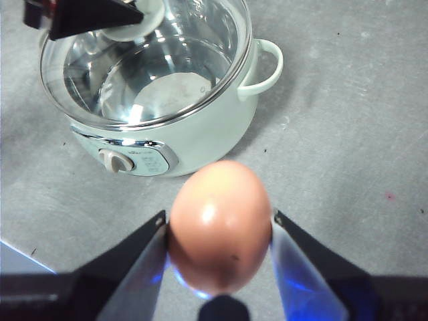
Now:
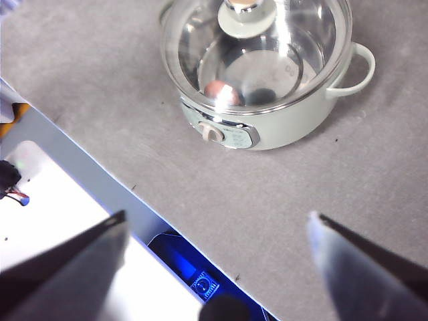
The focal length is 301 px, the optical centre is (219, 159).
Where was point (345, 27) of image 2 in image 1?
[244, 23]
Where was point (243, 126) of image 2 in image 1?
[153, 144]
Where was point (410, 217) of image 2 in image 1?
[360, 218]
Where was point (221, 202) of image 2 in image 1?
hidden
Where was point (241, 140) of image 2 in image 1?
[155, 164]
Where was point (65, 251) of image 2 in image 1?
on the gripper
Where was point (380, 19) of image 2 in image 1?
[283, 29]
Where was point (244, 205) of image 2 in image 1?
hidden
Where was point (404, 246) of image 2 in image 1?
[362, 252]
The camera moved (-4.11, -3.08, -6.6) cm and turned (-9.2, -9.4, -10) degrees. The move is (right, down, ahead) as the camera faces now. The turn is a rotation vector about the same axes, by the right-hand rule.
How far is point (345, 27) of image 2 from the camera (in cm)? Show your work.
Same point in image 1: (244, 23)
Lens distortion: small
Corrected for the turn = (244, 23) rotated by (9.2, 9.4, 10) degrees = (331, -34)
Shift in y = -34 - 27 = -61 px
Pixels from centre = -34 - 159 = -193 px
Depth = (focal length · move down - pixels from centre · move ahead) / shift = (301 · (-3.08) - (-193) · (-6.6)) / (-61) = (-927.08 - 1273.8) / (-61) = -2200.88 / (-61) = 36.1 cm
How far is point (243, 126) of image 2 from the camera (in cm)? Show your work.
Same point in image 1: (153, 144)
Lens distortion: small
Corrected for the turn = (153, 144) rotated by (9.2, 9.4, 10) degrees = (210, 89)
Shift in y = 89 - 126 = -37 px
Pixels from centre = 89 - 159 = -70 px
Depth = (focal length · move down - pixels from centre · move ahead) / shift = (301 · (-3.08) - (-70) · (-6.6)) / (-37) = (-927.08 - 462) / (-37) = -1389.08 / (-37) = 37.5 cm
